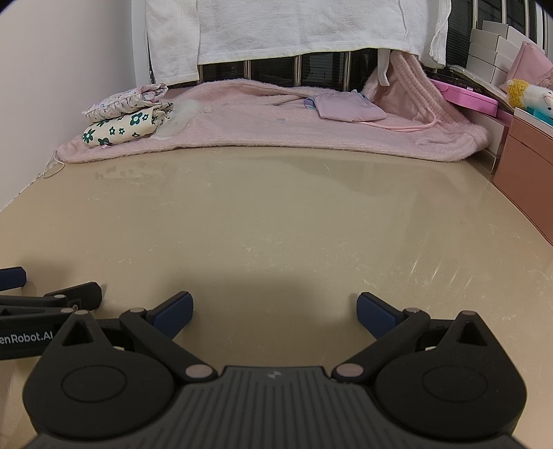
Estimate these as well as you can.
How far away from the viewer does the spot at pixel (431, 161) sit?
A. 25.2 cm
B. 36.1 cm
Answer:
B
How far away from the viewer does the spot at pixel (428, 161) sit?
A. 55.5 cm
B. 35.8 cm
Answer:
B
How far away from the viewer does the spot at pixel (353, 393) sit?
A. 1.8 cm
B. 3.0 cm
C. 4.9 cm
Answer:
C
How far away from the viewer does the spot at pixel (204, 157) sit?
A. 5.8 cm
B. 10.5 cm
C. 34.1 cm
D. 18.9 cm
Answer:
C
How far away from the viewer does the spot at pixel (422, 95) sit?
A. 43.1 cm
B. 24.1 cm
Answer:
A
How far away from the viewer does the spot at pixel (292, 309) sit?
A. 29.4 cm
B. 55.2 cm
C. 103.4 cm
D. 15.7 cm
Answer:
D
